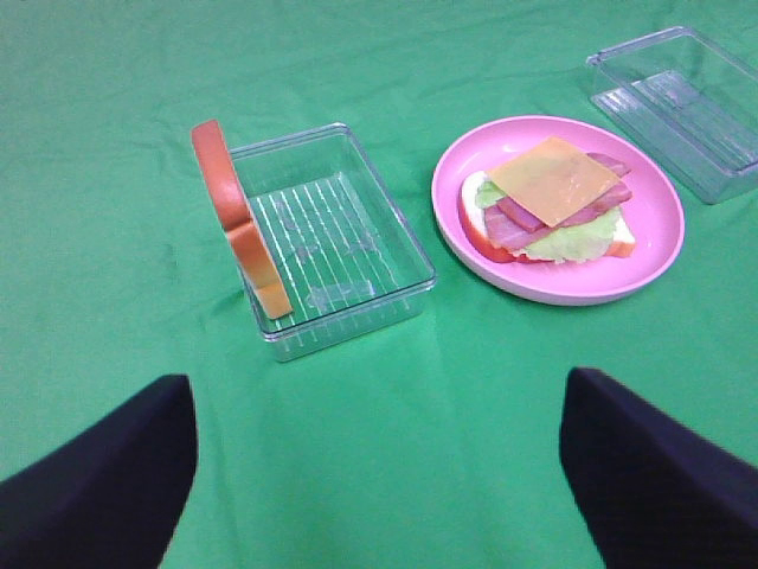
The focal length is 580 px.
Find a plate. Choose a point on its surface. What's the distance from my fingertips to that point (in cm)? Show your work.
Where the fingertips would meet: pixel (376, 412), depth ≈ 12.1 cm
Plate: pixel (654, 213), depth ≈ 51.1 cm
Ahead = object depth − fingertip depth = 51.1 − 12.1 = 39.0 cm
Right of the fingertips ≈ 24.1 cm
Down from the fingertips ≈ -7.1 cm
Straight-line distance = √(ahead² + right² + down²) = √(39.0² + 24.1² + (-7.1)²) = 46.4 cm
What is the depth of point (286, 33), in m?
0.70
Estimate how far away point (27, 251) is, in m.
0.49
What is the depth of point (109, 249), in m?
0.49
